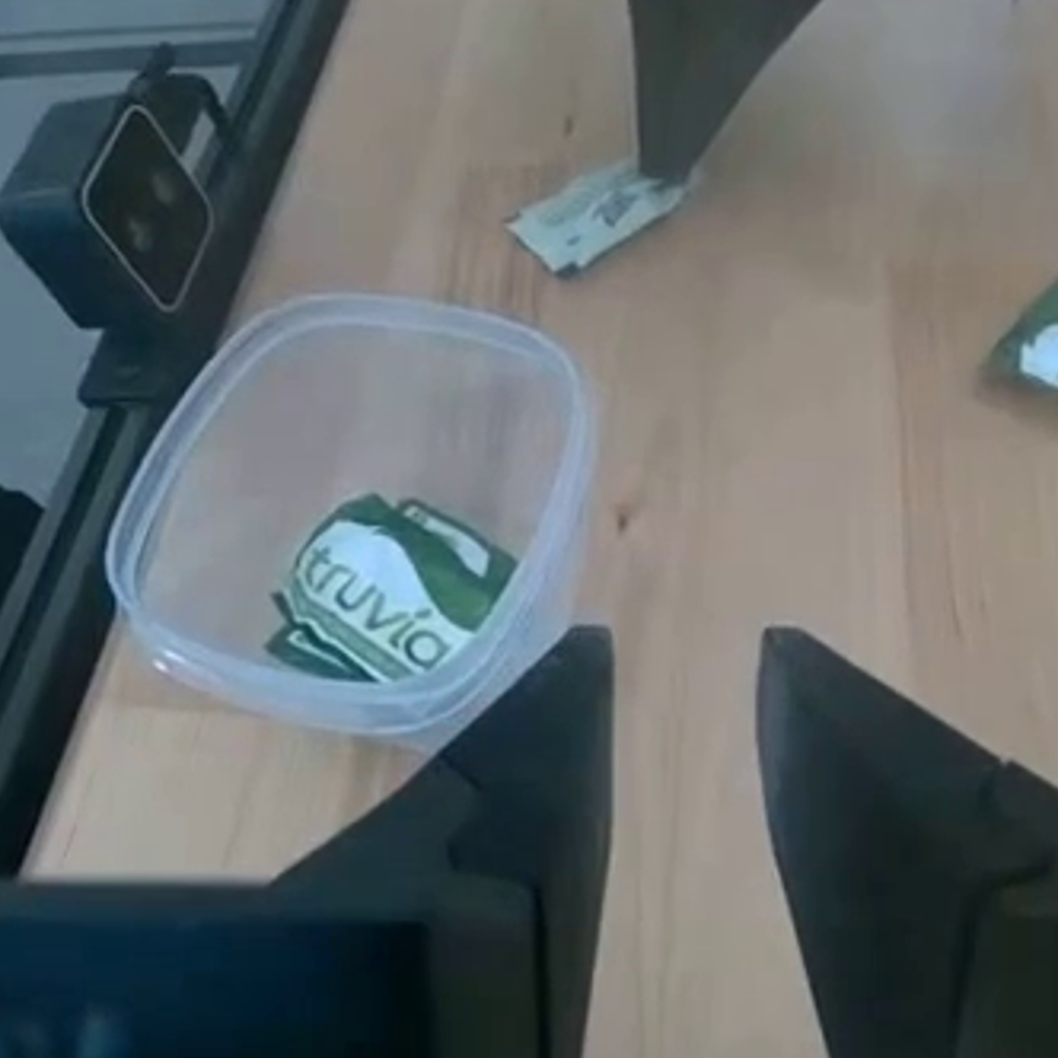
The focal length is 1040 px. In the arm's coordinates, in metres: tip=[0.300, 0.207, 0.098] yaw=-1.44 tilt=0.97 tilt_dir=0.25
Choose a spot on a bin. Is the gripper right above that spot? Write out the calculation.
Bin: at (355, 508)
Spot straight below the gripper: (737, 932)
Gap right in the image ≈ -0.080 m
Gap up in the image ≈ 0.092 m
Image right, in the arm's axes = (cos(yaw), sin(yaw)) = (cos(-1.44), sin(-1.44)) = (0.130, -0.991)
Image up, in the arm's axes = (-sin(yaw), cos(yaw)) = (0.991, 0.130)
Move = gap right · image right + gap up · image up = -0.080 · (0.130, -0.991) + 0.092 · (0.991, 0.130) = (0.081, 0.091) m
Target = tip + move = (0.300, 0.207) + (0.081, 0.091) = (0.381, 0.298) m
Distance to move = √(0.081² + 0.091²) = 0.122 m
Lined up (within 0.02 m)? 0.122 ≥ 0.02, so no
